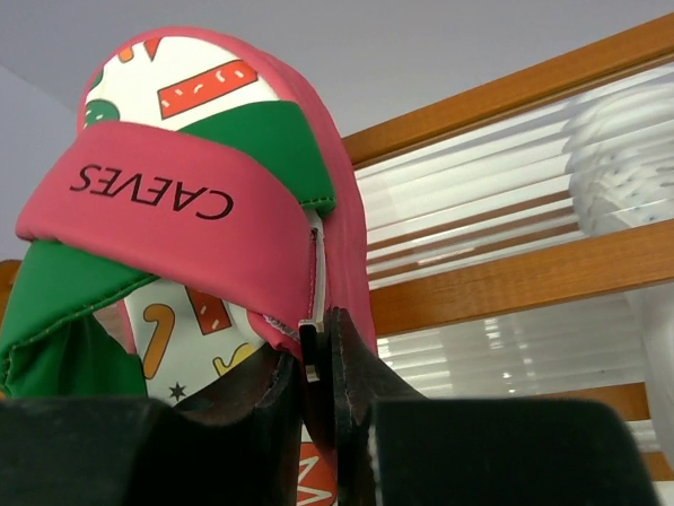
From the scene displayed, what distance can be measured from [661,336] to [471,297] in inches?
3.71

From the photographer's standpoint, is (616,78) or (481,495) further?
(616,78)

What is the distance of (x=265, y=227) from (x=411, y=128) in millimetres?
111

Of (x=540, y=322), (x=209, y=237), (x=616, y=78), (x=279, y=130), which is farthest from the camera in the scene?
(x=540, y=322)

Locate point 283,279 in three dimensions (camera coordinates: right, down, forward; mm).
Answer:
(-14, 7, 121)

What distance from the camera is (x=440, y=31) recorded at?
1.315ft

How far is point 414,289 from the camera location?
0.181 m

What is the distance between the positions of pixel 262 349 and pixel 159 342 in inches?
2.53

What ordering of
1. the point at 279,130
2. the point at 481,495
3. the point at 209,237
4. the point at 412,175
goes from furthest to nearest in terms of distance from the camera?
the point at 412,175, the point at 279,130, the point at 209,237, the point at 481,495

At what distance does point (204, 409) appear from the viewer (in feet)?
0.231

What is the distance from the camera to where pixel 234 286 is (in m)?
0.110

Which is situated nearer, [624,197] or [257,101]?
[257,101]

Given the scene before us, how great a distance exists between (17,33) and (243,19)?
25.9 centimetres

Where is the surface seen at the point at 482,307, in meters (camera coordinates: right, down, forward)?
(0.054, 0.020, 0.166)

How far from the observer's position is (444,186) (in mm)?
212

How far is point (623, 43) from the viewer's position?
6.86 inches

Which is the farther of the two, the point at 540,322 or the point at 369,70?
the point at 369,70

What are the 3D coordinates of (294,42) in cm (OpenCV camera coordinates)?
(-4.2, -20.8, 44.3)

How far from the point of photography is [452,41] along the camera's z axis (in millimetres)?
408

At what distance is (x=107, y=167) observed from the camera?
123 mm

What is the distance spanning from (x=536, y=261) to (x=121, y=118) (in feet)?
0.529

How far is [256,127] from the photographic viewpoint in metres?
0.146

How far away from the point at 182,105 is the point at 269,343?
9.9 centimetres
